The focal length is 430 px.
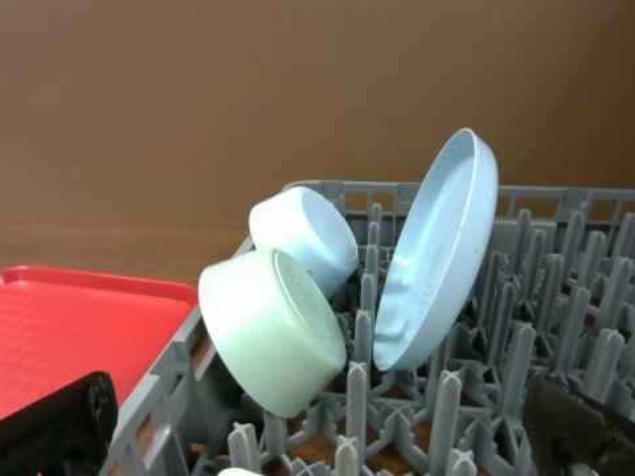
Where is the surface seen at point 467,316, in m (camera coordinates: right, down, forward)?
(0.150, 0.079, 0.427)

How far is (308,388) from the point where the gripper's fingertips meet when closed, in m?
0.177

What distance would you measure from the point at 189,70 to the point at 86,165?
222mm

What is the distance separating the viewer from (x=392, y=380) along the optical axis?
0.341 m

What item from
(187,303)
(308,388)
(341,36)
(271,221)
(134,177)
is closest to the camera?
(308,388)

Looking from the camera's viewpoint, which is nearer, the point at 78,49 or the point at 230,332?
the point at 230,332

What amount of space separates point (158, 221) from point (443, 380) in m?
0.540

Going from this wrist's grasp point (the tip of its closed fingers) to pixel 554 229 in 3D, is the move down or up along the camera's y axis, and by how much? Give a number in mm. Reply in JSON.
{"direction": "up", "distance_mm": 45}

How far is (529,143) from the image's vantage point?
0.552 meters

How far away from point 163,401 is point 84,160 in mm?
521

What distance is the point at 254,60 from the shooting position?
0.550m

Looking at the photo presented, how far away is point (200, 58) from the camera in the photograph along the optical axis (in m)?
0.558

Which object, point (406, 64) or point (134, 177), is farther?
point (134, 177)

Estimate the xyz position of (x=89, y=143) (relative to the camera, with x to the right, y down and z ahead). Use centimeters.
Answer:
(-33.2, -13.8, 62.4)

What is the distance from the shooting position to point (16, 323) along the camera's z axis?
44.3 centimetres

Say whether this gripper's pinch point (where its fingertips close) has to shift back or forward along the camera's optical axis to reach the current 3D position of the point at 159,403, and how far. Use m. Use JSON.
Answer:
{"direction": "forward", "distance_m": 0.138}

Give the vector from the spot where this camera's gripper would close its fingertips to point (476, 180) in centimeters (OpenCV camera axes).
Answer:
(9.2, -6.8, 15.2)

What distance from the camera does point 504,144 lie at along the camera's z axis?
21.90 inches

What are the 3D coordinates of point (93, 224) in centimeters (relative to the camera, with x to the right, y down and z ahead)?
(-35.5, -2.2, 68.0)

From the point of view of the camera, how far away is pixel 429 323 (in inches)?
9.52

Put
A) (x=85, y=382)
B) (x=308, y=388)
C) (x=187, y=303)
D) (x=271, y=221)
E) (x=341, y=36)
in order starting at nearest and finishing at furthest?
(x=85, y=382)
(x=308, y=388)
(x=271, y=221)
(x=187, y=303)
(x=341, y=36)

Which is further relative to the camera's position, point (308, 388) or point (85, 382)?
point (308, 388)

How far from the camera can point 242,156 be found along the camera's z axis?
23.83 inches

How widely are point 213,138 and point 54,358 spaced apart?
339mm

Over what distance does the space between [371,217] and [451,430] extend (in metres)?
0.309

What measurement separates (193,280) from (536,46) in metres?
0.494

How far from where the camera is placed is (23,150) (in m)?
0.640
